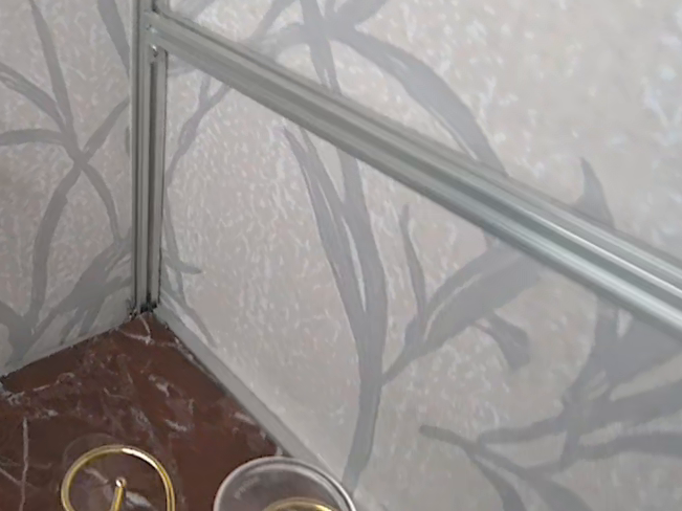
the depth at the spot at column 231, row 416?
86.2 centimetres
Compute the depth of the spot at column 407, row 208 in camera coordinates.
66.7 centimetres
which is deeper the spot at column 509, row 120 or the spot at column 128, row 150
The spot at column 128, row 150
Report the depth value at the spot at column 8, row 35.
70.6 centimetres
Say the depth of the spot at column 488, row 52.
57.0 centimetres
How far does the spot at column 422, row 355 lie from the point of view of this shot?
71.0 centimetres
